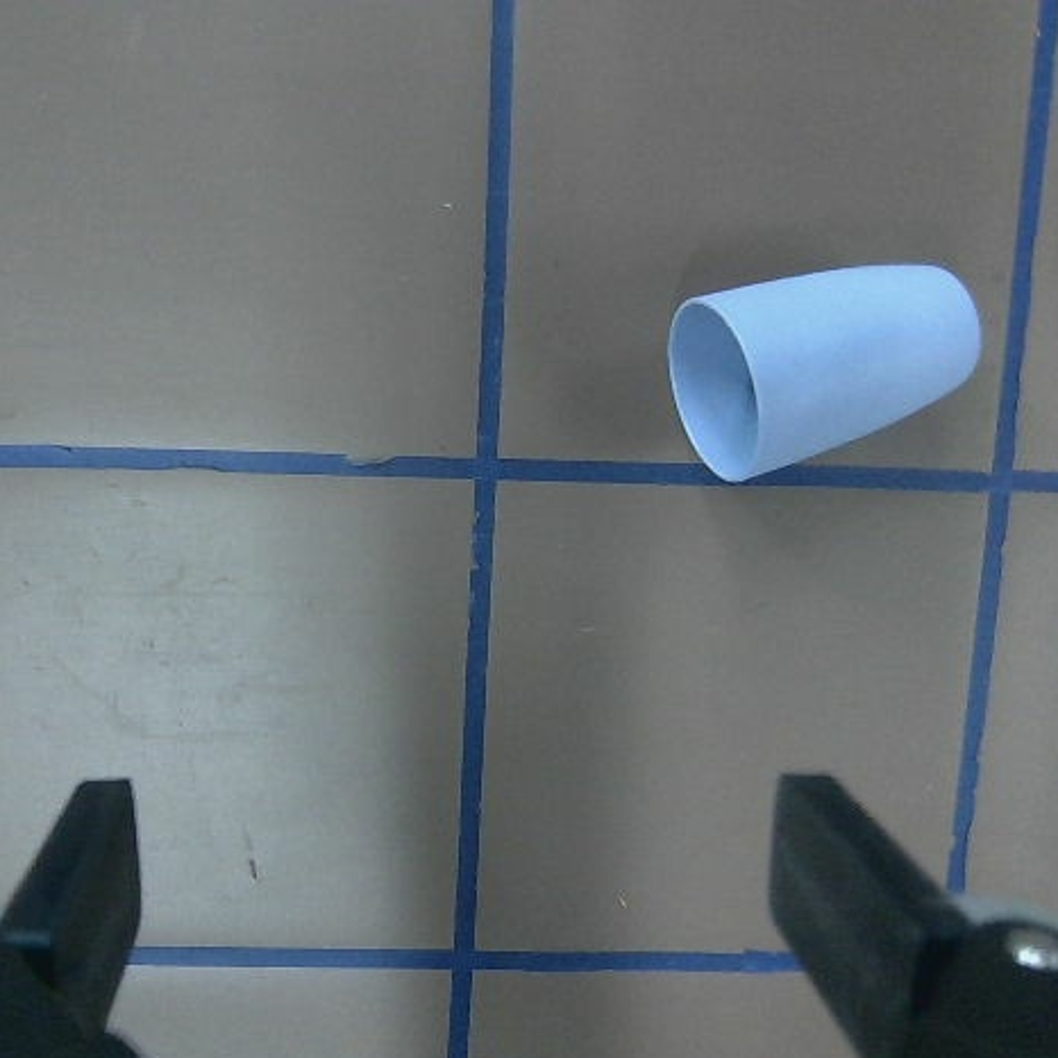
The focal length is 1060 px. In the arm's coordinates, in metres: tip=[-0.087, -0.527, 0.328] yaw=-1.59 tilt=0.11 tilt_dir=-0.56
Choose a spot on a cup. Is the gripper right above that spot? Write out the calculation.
Cup: pixel (800, 364)
Where the gripper would land: (378, 546)
Gap right in the picture: about 0.160 m
Gap up in the picture: about 0.076 m
Picture right, in the arm's axes = (cos(yaw), sin(yaw)) = (cos(-1.59), sin(-1.59)) = (-0.019, -1.000)
Picture up, in the arm's axes = (-sin(yaw), cos(yaw)) = (1.000, -0.019)
Move = gap right * picture right + gap up * picture up = 0.160 * (-0.019, -1.000) + 0.076 * (1.000, -0.019) = (0.073, -0.161) m
Goal = tip + move = (-0.087, -0.527) + (0.073, -0.161) = (-0.014, -0.688) m
Length of the move = sqrt(0.073^2 + (-0.161)^2) = 0.177 m
Lined up (within 0.02 m)? 0.177 >= 0.02, so no
